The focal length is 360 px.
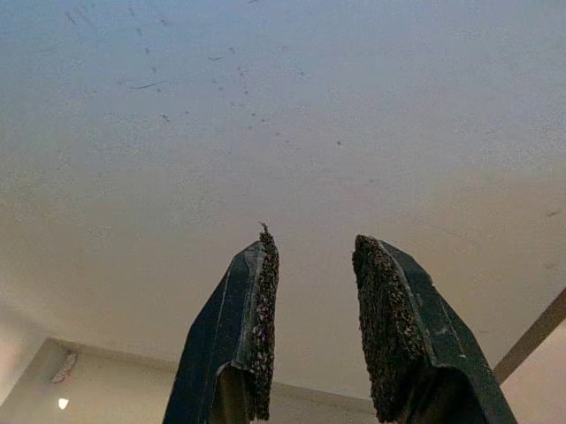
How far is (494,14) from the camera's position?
0.172m

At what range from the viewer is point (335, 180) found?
26.9 cm

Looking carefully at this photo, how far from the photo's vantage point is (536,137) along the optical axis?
0.693 ft

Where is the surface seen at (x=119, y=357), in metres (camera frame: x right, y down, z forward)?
(-0.390, 0.358, 0.832)

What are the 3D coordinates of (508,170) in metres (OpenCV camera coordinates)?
(0.146, -0.023, 0.232)

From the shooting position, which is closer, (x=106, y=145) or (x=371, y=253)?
(x=371, y=253)

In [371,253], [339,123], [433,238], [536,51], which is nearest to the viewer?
[371,253]

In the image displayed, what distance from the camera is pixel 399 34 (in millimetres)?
187

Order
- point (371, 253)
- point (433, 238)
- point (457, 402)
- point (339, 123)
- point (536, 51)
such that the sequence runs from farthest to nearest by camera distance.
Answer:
1. point (433, 238)
2. point (339, 123)
3. point (536, 51)
4. point (371, 253)
5. point (457, 402)

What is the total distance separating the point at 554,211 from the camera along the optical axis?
0.247m

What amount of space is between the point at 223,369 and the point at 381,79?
0.613 feet

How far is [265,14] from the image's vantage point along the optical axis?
0.196 metres

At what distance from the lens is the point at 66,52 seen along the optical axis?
24.4 cm

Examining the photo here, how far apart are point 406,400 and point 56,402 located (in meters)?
1.054

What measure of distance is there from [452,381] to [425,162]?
0.196 m

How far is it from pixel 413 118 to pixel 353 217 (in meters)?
0.099

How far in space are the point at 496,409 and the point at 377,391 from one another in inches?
1.09

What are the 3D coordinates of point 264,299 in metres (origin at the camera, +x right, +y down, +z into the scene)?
(-0.005, 0.022, 0.084)

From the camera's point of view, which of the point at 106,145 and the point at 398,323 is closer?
the point at 398,323

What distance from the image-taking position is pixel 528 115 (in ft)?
0.665

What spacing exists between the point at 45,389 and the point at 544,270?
1.069m

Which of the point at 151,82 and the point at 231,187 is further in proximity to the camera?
the point at 231,187

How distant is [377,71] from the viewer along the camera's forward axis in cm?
20.3
